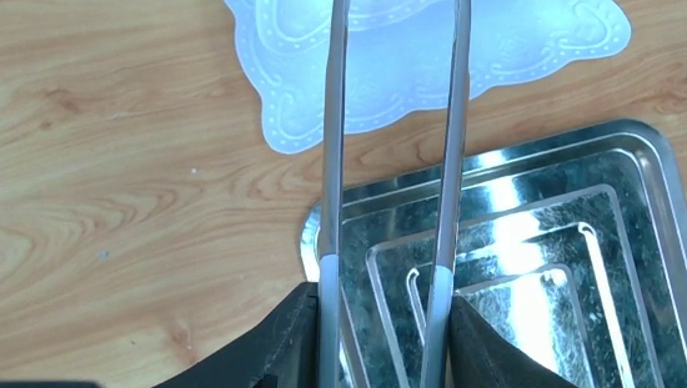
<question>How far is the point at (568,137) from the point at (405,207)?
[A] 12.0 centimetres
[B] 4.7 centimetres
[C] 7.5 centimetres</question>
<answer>[A]</answer>
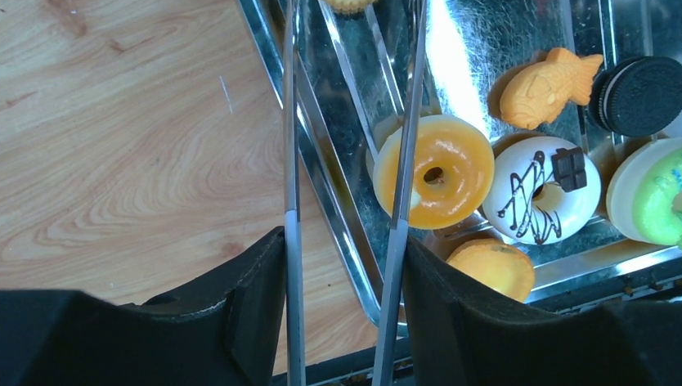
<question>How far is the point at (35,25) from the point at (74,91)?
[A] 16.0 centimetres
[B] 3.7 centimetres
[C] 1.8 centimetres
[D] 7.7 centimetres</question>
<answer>[B]</answer>
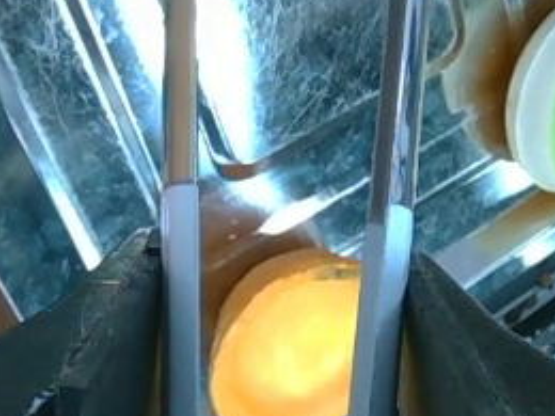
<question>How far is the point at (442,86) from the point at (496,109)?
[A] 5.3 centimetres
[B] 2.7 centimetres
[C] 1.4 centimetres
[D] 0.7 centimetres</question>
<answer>[B]</answer>
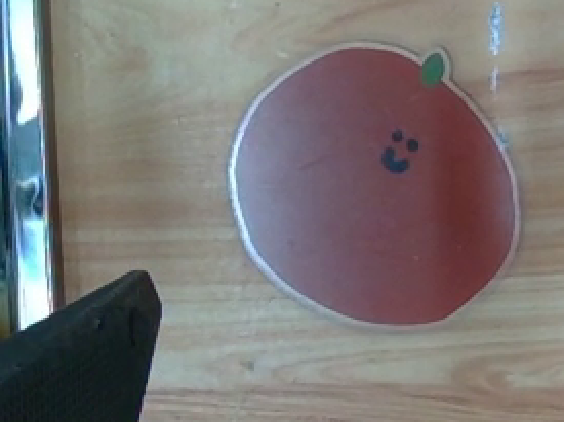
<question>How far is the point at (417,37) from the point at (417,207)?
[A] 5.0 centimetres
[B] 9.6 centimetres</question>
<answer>[A]</answer>
